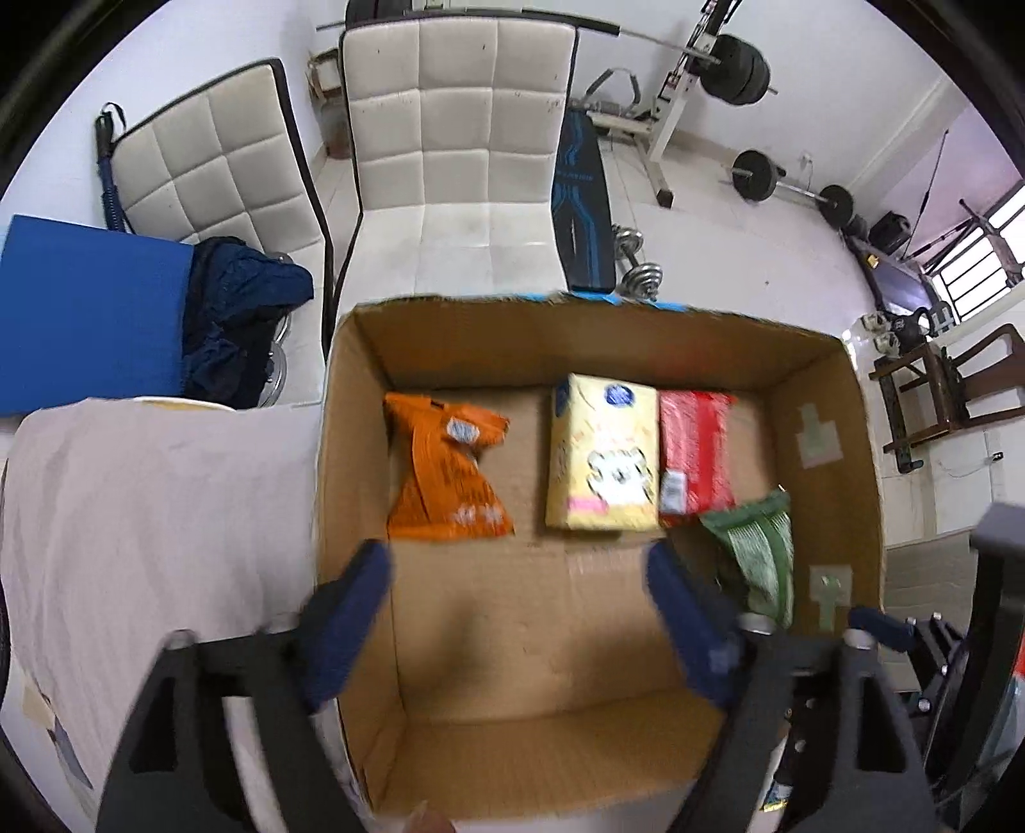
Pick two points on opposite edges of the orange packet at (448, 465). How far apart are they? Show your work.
True span: about 7.6 cm
Opposite edges: (447, 404), (450, 539)
Span in the image = sqrt((450 - 447)^2 + (539 - 404)^2) = 135 px
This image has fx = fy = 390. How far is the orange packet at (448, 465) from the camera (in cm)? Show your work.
Distance from the camera = focal length * true span / span in the image = 390 * 7.6 / 135 = 22.0 cm
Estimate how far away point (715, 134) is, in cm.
130.0
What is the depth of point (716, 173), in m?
1.395
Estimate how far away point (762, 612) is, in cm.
19.2
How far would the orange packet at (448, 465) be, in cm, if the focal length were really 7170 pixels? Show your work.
Distance from the camera = focal length * true span / span in the image = 7170 * 7.6 / 135 = 403.6 cm
